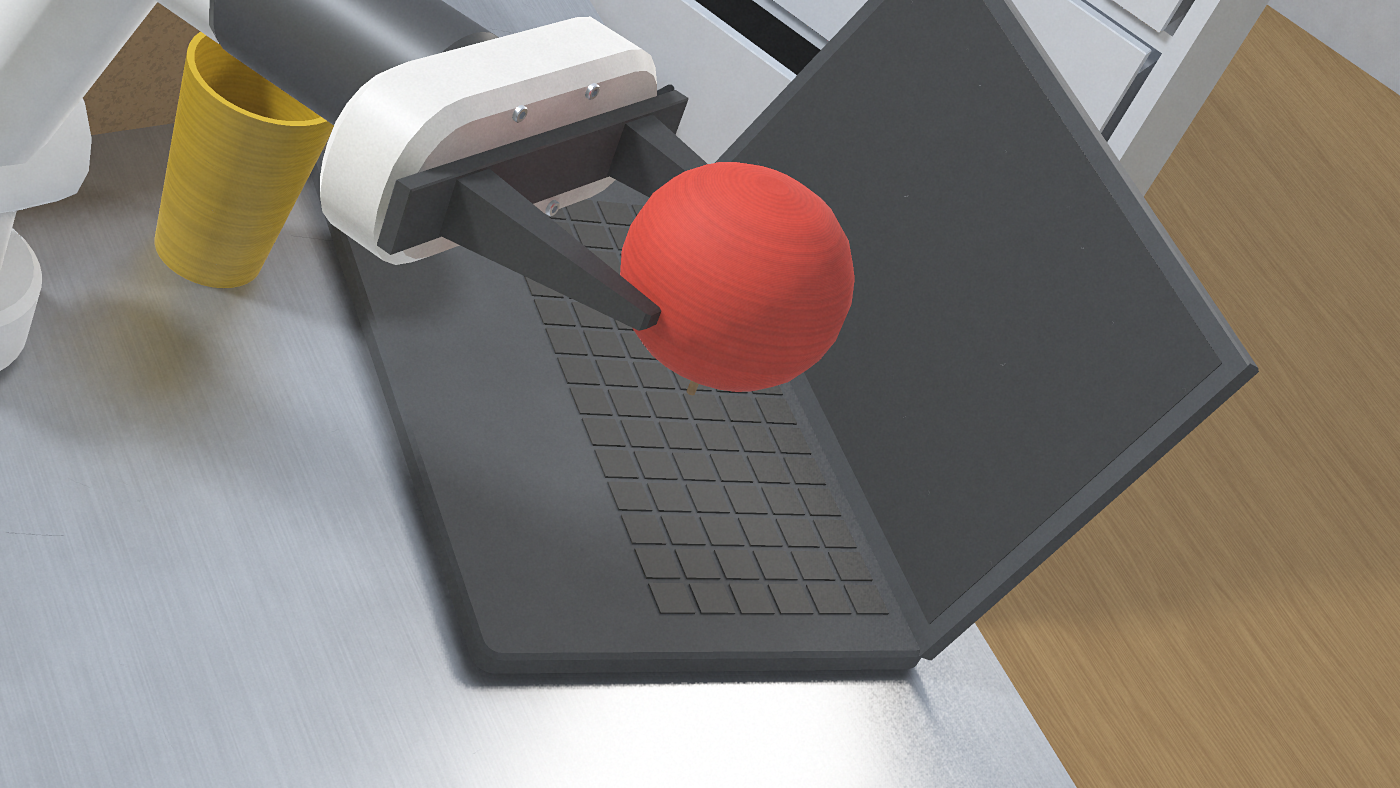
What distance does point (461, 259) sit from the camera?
108.1cm

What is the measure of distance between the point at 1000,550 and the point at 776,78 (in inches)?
37.53

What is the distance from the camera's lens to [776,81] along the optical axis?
188.9 centimetres

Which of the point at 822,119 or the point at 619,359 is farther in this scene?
the point at 822,119

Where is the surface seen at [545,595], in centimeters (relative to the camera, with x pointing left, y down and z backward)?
(6.1, 8.0, -94.3)

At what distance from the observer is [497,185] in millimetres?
640

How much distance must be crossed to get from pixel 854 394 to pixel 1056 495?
0.131m

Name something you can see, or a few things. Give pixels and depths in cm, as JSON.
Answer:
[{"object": "laptop", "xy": [845, 468], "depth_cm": 106.8}]

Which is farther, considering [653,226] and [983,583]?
[983,583]

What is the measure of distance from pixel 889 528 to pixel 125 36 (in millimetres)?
402

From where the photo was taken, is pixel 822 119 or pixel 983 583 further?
pixel 822 119

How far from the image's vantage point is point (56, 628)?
85.2 cm

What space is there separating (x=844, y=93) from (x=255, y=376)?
32.6 centimetres

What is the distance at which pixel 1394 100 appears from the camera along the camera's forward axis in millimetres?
3554

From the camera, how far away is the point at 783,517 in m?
1.035

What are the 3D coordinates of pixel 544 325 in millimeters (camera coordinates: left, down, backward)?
(70, -31, -1069)

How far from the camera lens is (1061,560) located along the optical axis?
241.1cm

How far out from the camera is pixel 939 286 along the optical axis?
41.69 inches
